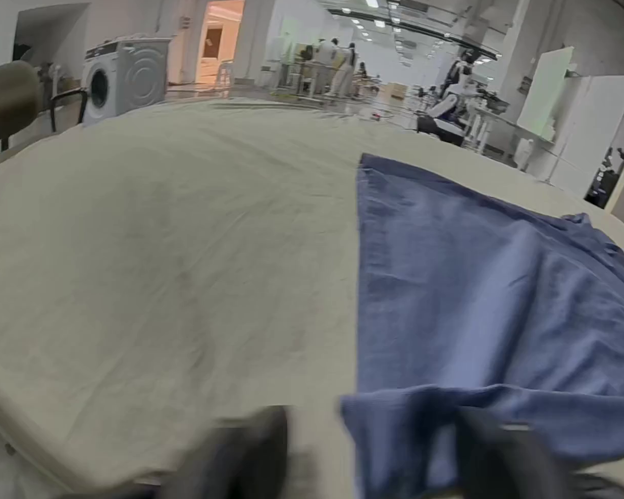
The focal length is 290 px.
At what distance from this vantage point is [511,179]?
0.689 meters

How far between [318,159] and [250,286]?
1.012 ft

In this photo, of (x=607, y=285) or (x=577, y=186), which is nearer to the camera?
(x=607, y=285)

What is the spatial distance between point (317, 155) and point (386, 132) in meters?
0.435

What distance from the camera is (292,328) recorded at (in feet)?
0.551

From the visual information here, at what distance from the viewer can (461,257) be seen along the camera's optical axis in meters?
0.255

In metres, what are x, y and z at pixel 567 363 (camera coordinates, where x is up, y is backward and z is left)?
(-0.085, -0.149, -0.192)

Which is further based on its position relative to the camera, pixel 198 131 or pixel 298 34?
pixel 298 34

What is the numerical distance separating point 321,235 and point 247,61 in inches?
294.73

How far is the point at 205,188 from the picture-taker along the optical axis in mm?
315

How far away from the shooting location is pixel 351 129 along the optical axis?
72.4 centimetres

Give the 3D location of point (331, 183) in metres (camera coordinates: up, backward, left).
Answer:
(0.085, -0.368, -0.023)

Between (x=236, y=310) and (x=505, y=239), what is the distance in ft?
1.056

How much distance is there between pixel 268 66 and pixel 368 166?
707.4 cm

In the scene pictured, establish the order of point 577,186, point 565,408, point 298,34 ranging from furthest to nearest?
point 298,34, point 577,186, point 565,408

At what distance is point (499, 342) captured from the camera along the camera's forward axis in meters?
0.157

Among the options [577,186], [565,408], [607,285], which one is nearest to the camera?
[565,408]

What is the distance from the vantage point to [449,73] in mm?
3406

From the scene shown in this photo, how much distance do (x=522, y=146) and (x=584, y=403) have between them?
195.46 inches

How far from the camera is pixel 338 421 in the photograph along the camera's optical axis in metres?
0.121

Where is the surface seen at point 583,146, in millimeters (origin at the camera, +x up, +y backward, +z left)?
(1254, -2042, -2800)

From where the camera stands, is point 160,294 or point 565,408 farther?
point 160,294

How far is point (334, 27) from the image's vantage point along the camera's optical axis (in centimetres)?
578.7
